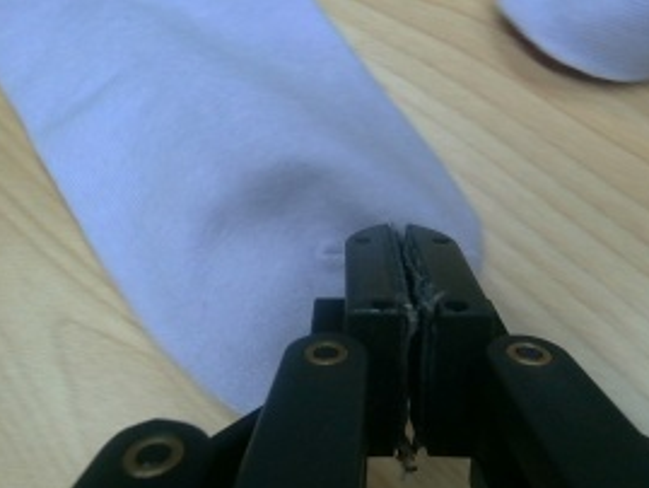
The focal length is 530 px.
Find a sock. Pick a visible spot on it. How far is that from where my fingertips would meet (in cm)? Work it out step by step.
Where the fingertips would meet: pixel (385, 279), depth: about 11.2 cm
Sock: pixel (230, 146), depth: about 10.4 cm
Ahead = object depth - fingertip depth = 10.4 - 11.2 = -0.8 cm
Right of the fingertips: about -3.1 cm
Down from the fingertips: about -2.7 cm
Straight-line distance = sqrt(ahead^2 + right^2 + down^2) = sqrt((-0.8)^2 + (-3.1)^2 + (-2.7)^2) = 4.2 cm
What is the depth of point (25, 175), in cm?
12.6
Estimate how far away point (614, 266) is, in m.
0.115
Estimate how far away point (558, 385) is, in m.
0.062
